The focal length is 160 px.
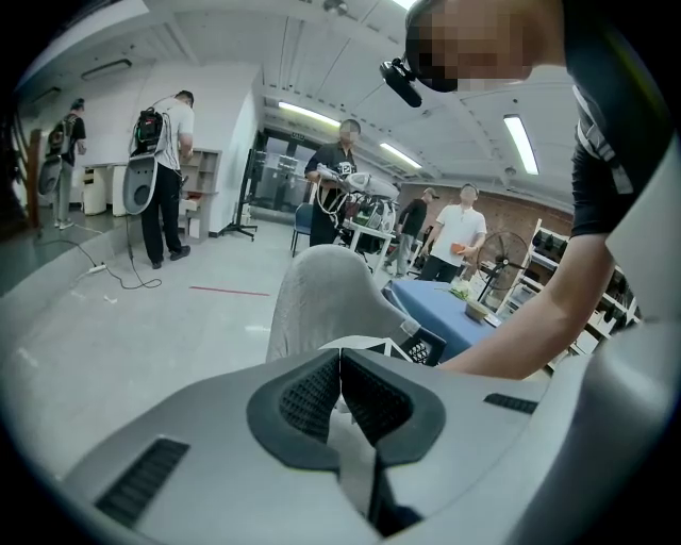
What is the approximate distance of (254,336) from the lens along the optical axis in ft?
3.248

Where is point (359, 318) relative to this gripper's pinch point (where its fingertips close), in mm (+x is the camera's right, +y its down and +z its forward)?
(52, 95, 350)

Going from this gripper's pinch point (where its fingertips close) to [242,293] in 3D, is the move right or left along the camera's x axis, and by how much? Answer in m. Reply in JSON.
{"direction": "left", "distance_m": 0.898}

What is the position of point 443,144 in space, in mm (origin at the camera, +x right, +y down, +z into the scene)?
(2220, -2649, 2563)

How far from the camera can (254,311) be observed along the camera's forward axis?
1204 millimetres

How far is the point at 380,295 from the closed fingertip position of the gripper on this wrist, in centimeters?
39.5

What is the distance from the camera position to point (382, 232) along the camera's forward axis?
6.871 ft

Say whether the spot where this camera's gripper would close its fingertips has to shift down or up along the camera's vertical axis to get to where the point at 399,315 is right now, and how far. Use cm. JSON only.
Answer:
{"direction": "down", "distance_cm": 9.7}

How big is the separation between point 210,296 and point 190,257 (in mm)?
861

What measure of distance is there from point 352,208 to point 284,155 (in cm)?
373.1

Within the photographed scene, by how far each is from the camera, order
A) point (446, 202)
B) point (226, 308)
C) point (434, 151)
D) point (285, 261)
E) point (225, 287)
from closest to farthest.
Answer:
1. point (226, 308)
2. point (225, 287)
3. point (285, 261)
4. point (434, 151)
5. point (446, 202)

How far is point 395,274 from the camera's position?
3.259 m

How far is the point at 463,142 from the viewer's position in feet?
7.039

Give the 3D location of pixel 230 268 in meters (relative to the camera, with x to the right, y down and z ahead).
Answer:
(-1.230, 0.004, 1.630)

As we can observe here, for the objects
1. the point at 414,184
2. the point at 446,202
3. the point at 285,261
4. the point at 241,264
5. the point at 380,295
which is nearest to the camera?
the point at 380,295

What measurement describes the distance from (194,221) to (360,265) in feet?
8.172

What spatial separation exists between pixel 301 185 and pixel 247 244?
10.593 feet

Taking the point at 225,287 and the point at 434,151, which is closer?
the point at 225,287

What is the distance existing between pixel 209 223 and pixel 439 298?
3010 mm

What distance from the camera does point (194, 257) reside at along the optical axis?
1.562 m

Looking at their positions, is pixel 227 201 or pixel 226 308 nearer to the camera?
pixel 226 308

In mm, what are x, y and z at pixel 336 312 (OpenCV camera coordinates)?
(-5, 113, 404)

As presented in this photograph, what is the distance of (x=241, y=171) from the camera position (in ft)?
9.049

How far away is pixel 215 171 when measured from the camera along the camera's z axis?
1768 mm

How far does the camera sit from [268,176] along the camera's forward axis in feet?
14.109

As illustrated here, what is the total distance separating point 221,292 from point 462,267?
4.602 m

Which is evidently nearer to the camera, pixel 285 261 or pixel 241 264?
pixel 241 264
